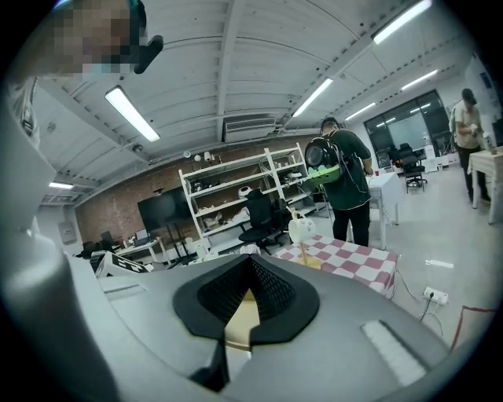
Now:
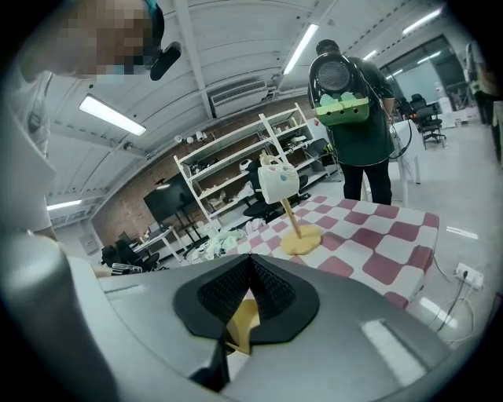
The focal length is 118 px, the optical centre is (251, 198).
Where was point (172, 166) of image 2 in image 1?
[172, 178]
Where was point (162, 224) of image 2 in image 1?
[150, 233]
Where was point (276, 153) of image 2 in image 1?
[273, 185]
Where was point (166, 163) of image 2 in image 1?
[166, 173]
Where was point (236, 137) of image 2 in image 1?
[240, 164]
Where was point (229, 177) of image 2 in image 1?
[227, 200]
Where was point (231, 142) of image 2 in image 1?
[234, 167]
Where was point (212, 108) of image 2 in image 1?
[223, 133]
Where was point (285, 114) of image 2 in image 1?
[286, 151]
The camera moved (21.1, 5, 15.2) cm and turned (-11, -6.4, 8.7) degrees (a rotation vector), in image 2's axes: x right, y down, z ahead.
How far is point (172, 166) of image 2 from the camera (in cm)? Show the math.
In image 1: (172, 178)
Lens distortion: too large to triangulate
Estimated depth: about 259.8 cm
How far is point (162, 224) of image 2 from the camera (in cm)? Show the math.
In image 1: (150, 233)
Lens distortion: too large to triangulate
Estimated depth: about 263.0 cm
